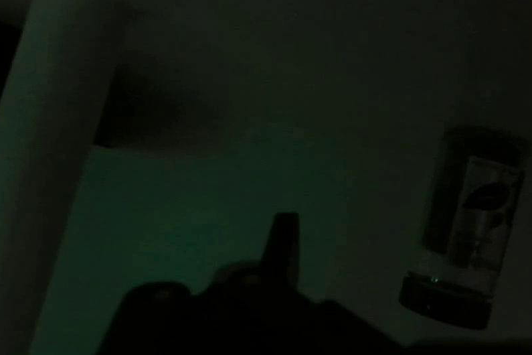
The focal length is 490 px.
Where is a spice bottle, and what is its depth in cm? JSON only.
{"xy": [476, 226], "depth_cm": 22.0}
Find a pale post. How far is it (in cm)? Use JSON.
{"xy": [42, 147], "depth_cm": 16.8}
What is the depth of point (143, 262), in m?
0.390
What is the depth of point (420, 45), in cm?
14.9
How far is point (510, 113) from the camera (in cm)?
19.5
